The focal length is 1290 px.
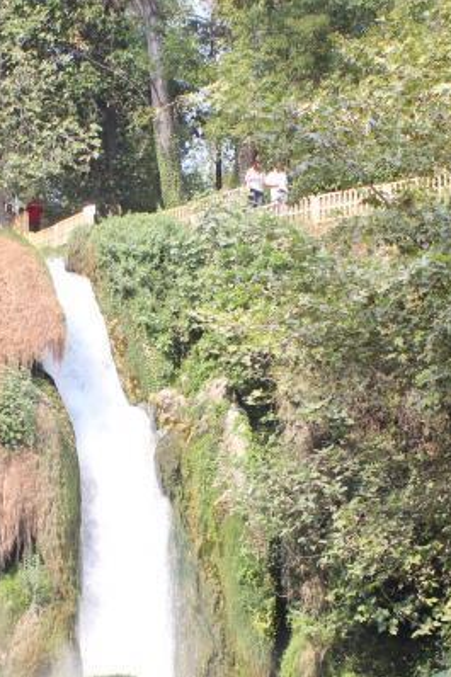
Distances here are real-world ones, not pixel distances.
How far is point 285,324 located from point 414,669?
5381 mm

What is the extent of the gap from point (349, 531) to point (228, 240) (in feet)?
10.7

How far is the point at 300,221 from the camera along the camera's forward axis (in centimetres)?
2160

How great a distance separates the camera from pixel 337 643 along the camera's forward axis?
49.2ft

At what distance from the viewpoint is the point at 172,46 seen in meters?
31.6

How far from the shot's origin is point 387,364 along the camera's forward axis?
10539mm

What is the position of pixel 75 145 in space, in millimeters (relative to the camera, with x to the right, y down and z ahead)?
(-3339, -4268, 29092)

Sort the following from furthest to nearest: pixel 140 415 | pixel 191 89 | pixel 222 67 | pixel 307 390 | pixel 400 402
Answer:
pixel 191 89 → pixel 222 67 → pixel 140 415 → pixel 307 390 → pixel 400 402

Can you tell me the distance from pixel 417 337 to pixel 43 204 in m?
25.6

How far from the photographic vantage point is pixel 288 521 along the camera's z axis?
14.6 metres

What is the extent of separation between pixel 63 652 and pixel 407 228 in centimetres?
841

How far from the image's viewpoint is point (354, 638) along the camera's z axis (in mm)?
14959

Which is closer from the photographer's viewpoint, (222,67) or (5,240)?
(5,240)

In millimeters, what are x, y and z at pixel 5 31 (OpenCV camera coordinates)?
(-5035, -6990, 30127)

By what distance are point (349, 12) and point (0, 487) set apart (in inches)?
711

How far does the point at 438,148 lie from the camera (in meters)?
12.2

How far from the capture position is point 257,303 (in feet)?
54.5

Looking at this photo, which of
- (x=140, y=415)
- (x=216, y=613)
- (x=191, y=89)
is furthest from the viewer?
(x=191, y=89)

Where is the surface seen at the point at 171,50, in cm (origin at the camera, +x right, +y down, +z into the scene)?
(-132, -687, 3167)

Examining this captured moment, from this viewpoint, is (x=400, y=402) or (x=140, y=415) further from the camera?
(x=140, y=415)

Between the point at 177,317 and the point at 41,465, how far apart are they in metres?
3.97

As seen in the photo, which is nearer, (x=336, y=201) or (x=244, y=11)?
(x=336, y=201)

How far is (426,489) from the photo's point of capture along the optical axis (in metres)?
10.2
